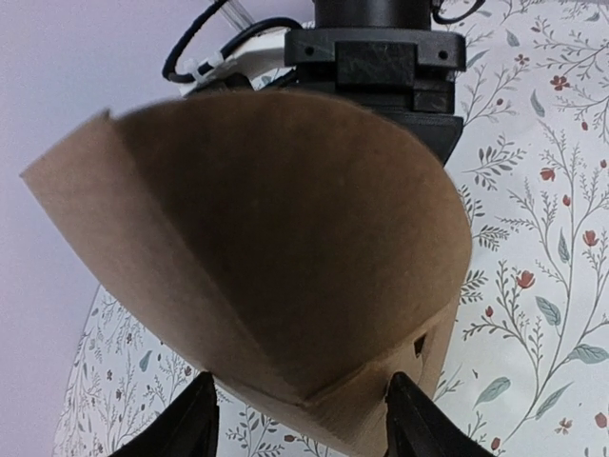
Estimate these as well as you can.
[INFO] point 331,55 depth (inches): 4
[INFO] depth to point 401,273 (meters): 0.08
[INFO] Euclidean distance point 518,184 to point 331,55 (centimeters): 18
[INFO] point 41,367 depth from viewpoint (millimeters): 394
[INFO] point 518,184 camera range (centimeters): 20
